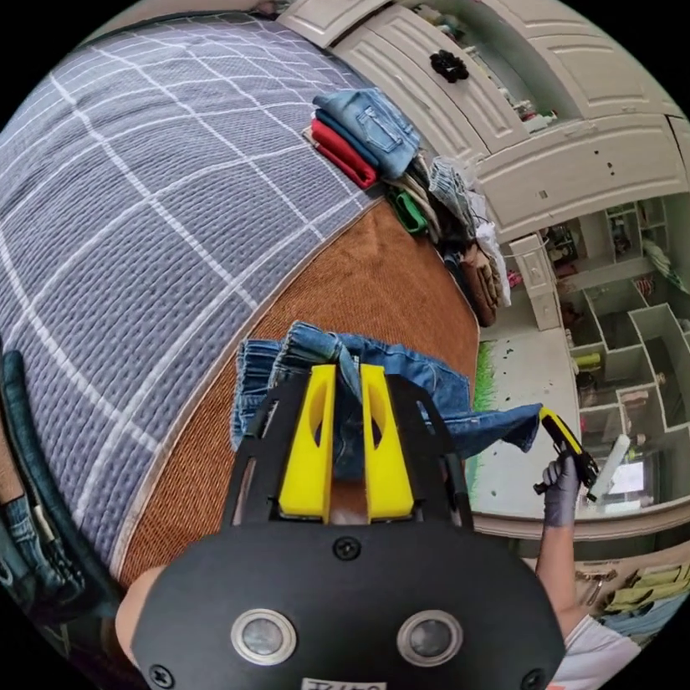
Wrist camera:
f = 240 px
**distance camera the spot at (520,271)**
Close to 161.2 cm.

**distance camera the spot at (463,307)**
Close to 102.6 cm.

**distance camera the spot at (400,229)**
Close to 76.5 cm.

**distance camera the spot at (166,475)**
Close to 20.7 cm.

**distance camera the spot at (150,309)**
Close to 24.9 cm.

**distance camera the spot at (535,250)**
Close to 141.1 cm.

